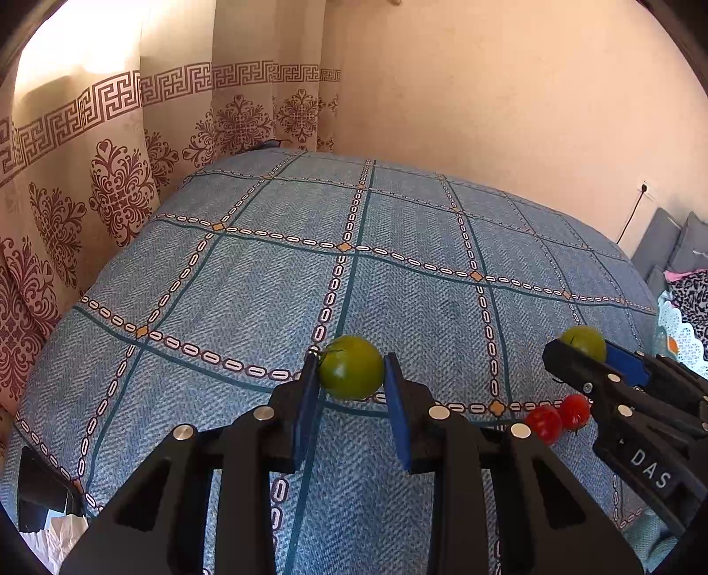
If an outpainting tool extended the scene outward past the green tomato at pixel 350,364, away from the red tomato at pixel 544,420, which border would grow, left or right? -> left
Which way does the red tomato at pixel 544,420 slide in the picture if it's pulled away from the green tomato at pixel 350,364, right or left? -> right
